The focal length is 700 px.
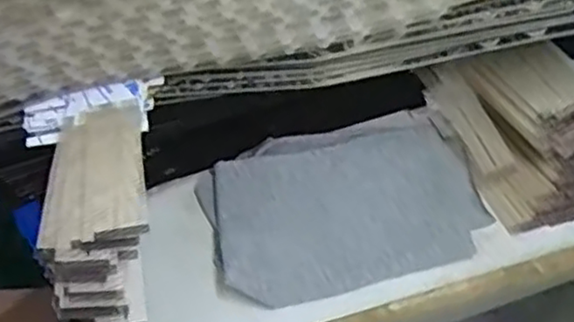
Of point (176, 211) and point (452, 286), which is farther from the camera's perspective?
point (176, 211)

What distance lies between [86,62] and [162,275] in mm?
123

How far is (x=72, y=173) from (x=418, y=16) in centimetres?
20.5

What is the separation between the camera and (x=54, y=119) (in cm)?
38.4

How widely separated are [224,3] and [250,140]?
0.105 m

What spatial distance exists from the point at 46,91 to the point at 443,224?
0.235m

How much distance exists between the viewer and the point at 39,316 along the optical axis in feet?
3.714

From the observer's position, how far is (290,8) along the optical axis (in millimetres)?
374

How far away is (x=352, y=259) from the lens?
39.5 centimetres

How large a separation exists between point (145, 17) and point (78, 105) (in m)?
0.068

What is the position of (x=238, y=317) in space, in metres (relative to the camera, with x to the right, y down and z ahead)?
(-0.026, 0.083, 0.373)

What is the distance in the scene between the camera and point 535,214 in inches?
16.08

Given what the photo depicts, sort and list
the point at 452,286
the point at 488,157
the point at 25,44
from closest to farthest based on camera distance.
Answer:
the point at 25,44
the point at 452,286
the point at 488,157

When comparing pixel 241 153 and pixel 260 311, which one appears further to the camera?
pixel 241 153

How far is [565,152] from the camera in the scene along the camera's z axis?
415 millimetres

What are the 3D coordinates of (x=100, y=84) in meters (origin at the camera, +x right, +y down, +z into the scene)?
(-0.103, -0.042, 0.384)

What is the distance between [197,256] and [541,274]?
190 mm

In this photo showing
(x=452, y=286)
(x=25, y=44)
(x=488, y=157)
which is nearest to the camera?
(x=25, y=44)

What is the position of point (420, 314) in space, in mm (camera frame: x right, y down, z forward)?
(71, 82, 374)

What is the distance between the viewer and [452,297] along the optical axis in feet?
1.245

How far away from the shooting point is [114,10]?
1.146ft

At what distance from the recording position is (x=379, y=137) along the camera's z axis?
456 millimetres

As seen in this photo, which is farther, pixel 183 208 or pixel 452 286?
pixel 183 208
